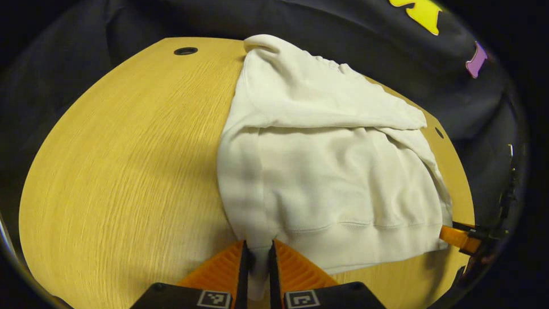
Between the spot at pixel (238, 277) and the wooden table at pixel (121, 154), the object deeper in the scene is the wooden table at pixel (121, 154).
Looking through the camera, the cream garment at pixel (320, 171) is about 0.171m away.
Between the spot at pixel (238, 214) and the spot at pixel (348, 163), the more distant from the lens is the spot at pixel (348, 163).
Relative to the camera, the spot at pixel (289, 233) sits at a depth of 0.134m.
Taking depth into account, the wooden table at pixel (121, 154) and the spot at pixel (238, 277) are 0.176m apart.
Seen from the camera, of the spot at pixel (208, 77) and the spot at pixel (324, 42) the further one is the spot at pixel (324, 42).
